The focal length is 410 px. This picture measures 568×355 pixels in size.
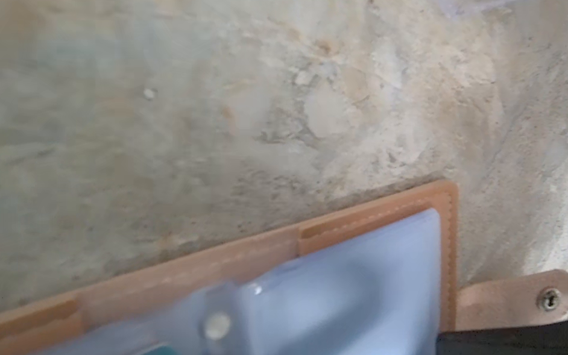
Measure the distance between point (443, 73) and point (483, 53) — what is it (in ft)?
0.07

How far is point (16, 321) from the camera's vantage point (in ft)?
0.26

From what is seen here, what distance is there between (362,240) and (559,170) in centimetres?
11.2

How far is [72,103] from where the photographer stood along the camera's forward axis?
78 mm

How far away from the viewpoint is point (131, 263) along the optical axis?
0.283 ft

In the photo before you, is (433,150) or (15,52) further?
(433,150)

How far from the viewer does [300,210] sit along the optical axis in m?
0.10

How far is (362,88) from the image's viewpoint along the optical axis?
0.337 ft

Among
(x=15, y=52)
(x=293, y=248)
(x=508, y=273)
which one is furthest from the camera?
(x=508, y=273)

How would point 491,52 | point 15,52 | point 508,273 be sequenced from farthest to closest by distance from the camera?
point 508,273
point 491,52
point 15,52

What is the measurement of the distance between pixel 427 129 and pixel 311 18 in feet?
0.16

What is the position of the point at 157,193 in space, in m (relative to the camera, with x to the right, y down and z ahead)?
(-0.023, 0.003, 0.086)

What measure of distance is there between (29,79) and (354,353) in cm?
9.6

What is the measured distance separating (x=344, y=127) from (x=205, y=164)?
35 mm

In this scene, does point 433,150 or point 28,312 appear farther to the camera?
point 433,150

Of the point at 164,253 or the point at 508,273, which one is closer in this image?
the point at 164,253

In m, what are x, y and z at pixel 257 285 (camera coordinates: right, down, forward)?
(-0.005, 0.023, 0.097)

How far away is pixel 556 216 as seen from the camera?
0.16 m

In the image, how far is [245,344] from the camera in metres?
0.10

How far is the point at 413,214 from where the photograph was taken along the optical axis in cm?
11.8

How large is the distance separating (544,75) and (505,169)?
0.04 metres

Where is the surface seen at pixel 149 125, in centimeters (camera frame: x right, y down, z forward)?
(-2.4, -0.9, 8.3)

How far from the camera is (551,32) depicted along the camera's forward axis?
137 mm
